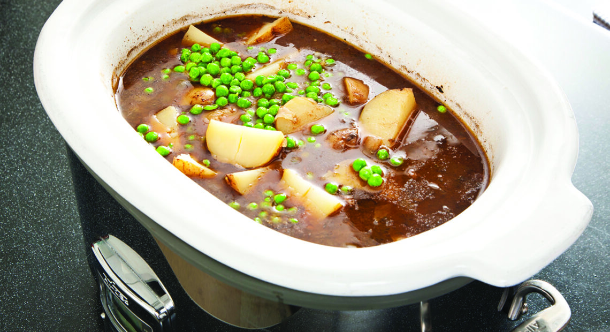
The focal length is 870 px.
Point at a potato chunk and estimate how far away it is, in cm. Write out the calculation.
Location: (242, 144)
Endpoints: (205, 138), (279, 149)
Apparent size = √((279 − 205)² + (149 − 138)²) = 75 px
Actual size ≈ 5.0 cm
Distance from the camera = focal length × actual size / apparent size = 870 × 5.0 / 75 = 58.0 cm
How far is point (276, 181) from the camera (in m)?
0.57
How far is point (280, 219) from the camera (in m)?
0.55
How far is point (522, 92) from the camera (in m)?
0.57
